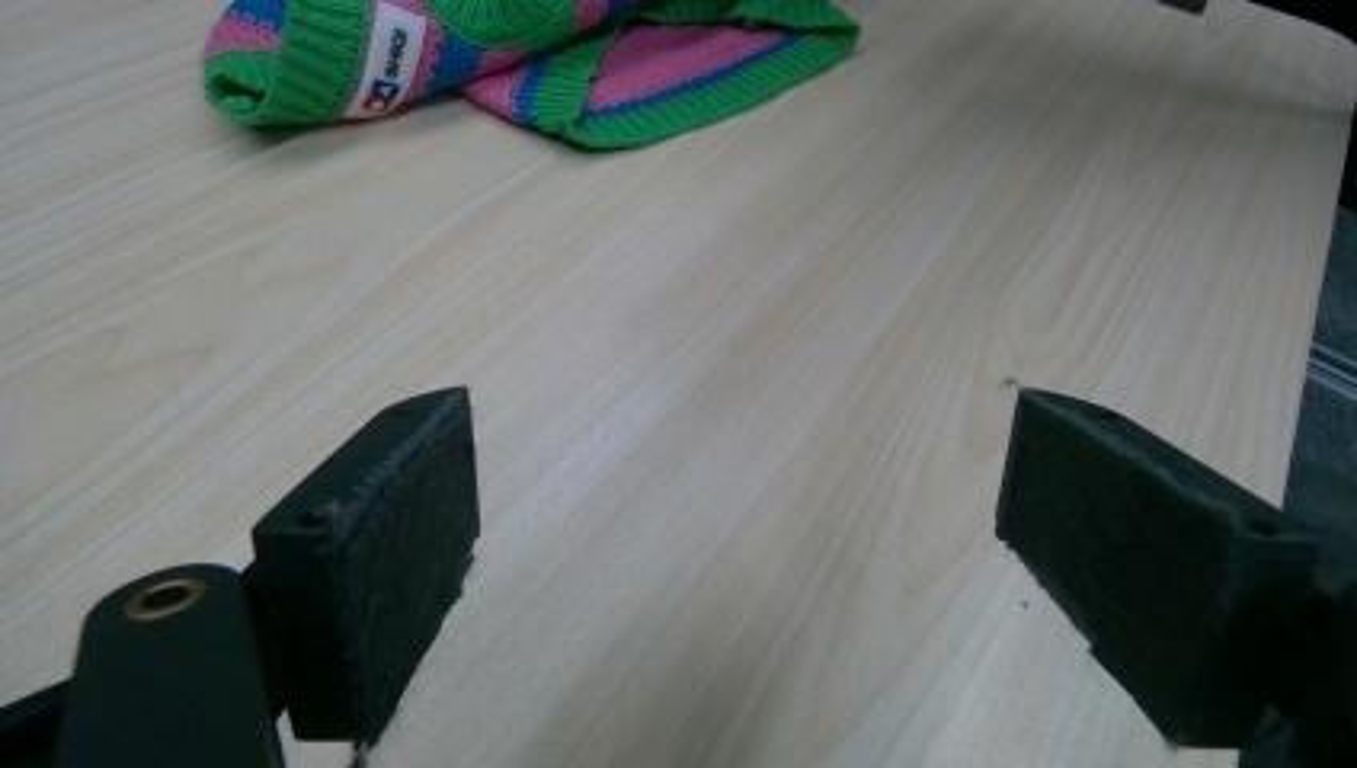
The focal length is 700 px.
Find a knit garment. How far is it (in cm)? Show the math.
Pixel: (616, 72)
Opposite edges: (206, 75), (811, 75)
Span in the image = 811 - 206 = 605 px
True span ≈ 20.7 cm
Distance = focal length × true span / span in the image = 700 × 20.7 / 605 = 24.0 cm
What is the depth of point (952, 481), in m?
0.170
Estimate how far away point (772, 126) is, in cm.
25.1
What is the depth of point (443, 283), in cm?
19.3
